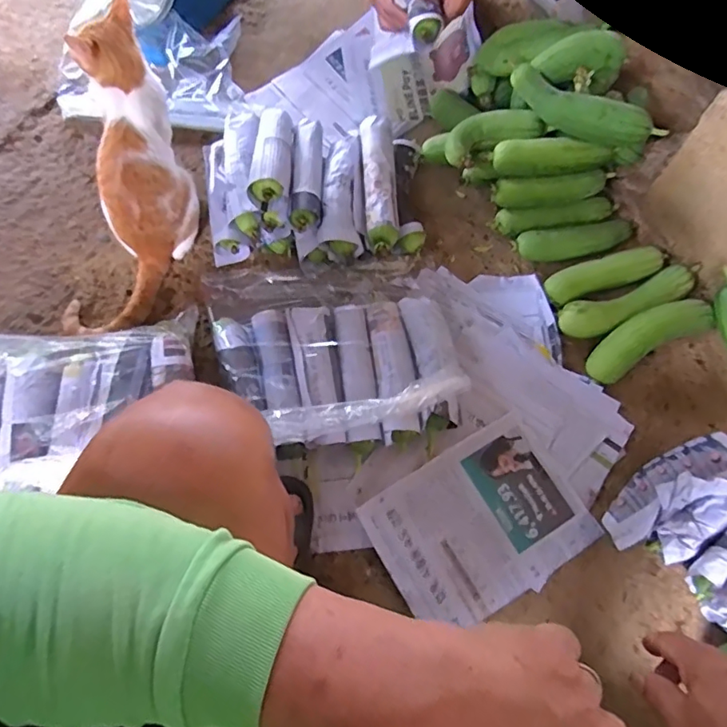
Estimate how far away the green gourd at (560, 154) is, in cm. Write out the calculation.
Edge pixels: (492, 161), (613, 153)
True span: about 18.0 cm
Span in pixels = sqrt((613 - 492)^2 + (161 - 153)^2) = 121 px
Focal length: about 540 px
Distance from the camera = focal length * true span / span in pixels = 540 * 18.0 / 121 = 80.3 cm
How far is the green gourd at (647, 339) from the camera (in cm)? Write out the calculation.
Edge pixels: (585, 373), (709, 304)
True span: about 20.6 cm
Span in pixels = sqrt((709 - 585)^2 + (373 - 304)^2) = 142 px
Distance from the camera = focal length * true span / span in pixels = 540 * 20.6 / 142 = 78.3 cm
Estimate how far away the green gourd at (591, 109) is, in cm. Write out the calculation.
Edge pixels: (512, 79), (653, 134)
True span: about 21.9 cm
Span in pixels = sqrt((653 - 512)^2 + (134 - 79)^2) = 151 px
Distance from the camera = focal length * true span / span in pixels = 540 * 21.9 / 151 = 78.3 cm
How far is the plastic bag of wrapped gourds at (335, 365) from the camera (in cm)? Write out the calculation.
Edge pixels: (215, 351), (456, 351)
True span: about 34.3 cm
Span in pixels = 456 - 215 = 241 px
Distance from the camera = focal length * true span / span in pixels = 540 * 34.3 / 241 = 76.9 cm
